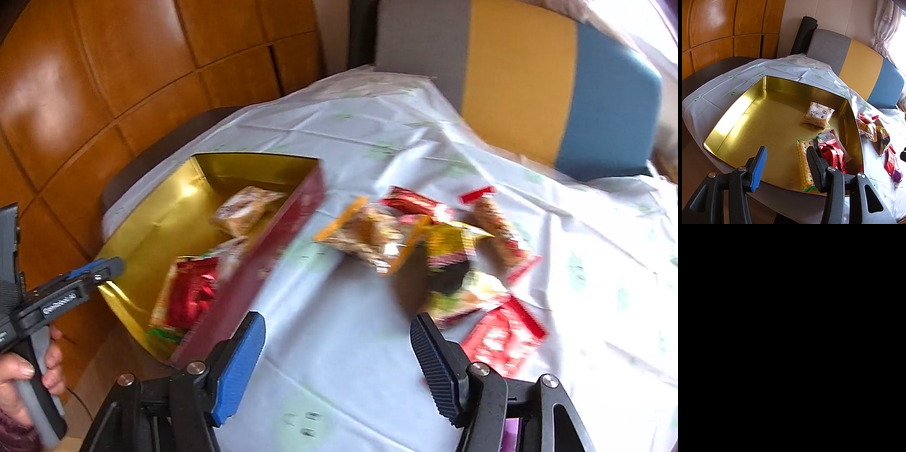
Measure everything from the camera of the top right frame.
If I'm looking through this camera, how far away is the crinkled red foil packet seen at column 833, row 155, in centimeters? Depth: 16 cm.
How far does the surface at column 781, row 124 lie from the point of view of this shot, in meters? It's 0.25 m away.
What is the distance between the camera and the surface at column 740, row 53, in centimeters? Around 78 cm.
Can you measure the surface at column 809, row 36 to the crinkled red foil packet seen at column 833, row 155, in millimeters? 1172 mm or so.
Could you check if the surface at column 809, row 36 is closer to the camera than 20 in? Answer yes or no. no
